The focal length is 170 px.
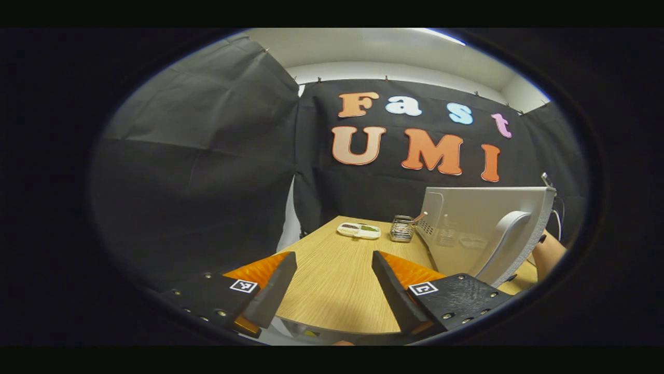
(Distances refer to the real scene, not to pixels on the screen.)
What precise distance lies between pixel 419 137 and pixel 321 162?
2.067ft

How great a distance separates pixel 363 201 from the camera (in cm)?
96.9

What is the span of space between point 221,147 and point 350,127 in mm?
743

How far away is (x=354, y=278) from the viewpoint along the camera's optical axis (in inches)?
10.98

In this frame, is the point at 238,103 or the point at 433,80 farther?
the point at 433,80

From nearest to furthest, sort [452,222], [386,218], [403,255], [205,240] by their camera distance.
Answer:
[452,222] → [403,255] → [205,240] → [386,218]

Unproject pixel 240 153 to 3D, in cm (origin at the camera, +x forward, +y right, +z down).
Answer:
(66.1, -41.8, -18.7)

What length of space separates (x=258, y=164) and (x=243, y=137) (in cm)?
17.4

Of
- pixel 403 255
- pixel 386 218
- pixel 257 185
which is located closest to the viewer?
pixel 403 255

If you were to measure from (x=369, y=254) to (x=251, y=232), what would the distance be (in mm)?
629

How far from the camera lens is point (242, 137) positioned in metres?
0.663

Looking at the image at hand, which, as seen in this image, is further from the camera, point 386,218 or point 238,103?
point 386,218

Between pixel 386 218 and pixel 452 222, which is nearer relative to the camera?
pixel 452 222

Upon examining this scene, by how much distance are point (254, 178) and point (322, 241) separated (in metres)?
0.501

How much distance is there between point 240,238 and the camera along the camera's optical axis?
692mm

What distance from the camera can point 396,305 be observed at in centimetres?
7.3

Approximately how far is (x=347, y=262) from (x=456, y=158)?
0.887 metres

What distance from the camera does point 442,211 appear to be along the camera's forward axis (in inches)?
16.15

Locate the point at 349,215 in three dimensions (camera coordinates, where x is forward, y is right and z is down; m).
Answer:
(1.018, 0.113, 0.183)

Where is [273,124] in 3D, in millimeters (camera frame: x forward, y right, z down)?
(864, -345, -434)

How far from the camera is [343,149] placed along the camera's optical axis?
968mm

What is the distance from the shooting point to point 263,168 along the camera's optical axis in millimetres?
799

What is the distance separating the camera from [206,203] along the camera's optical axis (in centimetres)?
51.4
